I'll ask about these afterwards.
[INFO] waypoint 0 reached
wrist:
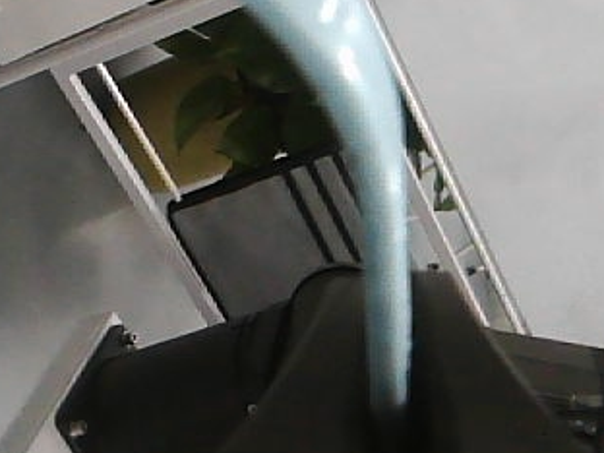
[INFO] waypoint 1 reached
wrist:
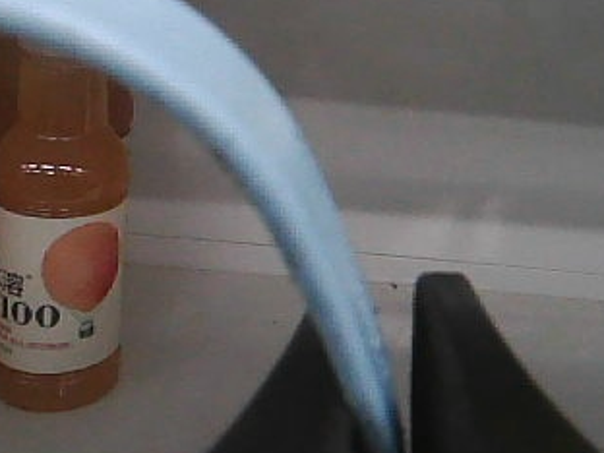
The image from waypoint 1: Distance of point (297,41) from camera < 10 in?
no
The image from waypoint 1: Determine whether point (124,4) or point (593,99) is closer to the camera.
point (124,4)
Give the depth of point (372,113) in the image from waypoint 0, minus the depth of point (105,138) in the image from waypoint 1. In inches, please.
-14.3 in
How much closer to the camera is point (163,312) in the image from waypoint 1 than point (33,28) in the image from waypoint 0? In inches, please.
34.3 in
